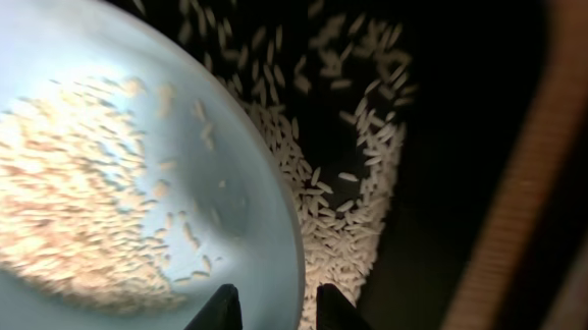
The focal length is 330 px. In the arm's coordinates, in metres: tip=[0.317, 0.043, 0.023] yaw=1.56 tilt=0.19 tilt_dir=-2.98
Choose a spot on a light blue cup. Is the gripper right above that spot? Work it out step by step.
Light blue cup: at (103, 122)
Spot straight below the gripper: (278, 249)
Gap right in the picture ≈ -0.061 m
Gap up in the picture ≈ 0.048 m
Picture right, in the arm's axes = (cos(yaw), sin(yaw)) = (cos(1.56), sin(1.56)) = (0.011, 1.000)
Picture up, in the arm's axes = (-sin(yaw), cos(yaw)) = (-1.000, 0.011)
Move = gap right × picture right + gap up × picture up = -0.061 × (0.011, 1.000) + 0.048 × (-1.000, 0.011) = (-0.049, -0.060) m
Goal = tip + move = (0.317, 0.043) + (-0.049, -0.060) = (0.268, -0.017) m
Distance to move = √((-0.049)² + (-0.060)²) = 0.077 m
Lined up (within 0.02 m)? 0.077 ≥ 0.02, so no
